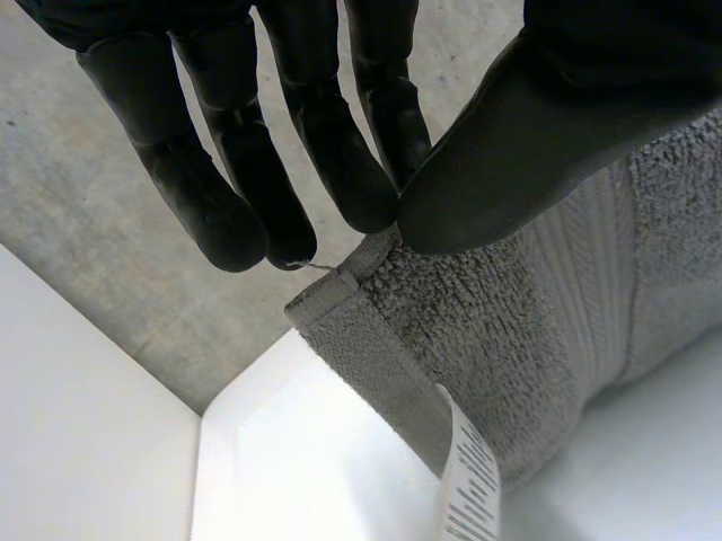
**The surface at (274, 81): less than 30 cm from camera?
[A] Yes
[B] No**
B

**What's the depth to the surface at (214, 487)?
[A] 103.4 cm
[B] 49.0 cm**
B

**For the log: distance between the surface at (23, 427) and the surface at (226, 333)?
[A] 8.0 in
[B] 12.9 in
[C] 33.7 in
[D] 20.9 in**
B

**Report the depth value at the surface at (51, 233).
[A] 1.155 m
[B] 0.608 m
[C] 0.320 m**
B

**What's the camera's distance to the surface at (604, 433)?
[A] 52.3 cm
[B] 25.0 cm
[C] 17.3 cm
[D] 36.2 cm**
B

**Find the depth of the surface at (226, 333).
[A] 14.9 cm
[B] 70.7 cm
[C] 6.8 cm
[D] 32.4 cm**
B

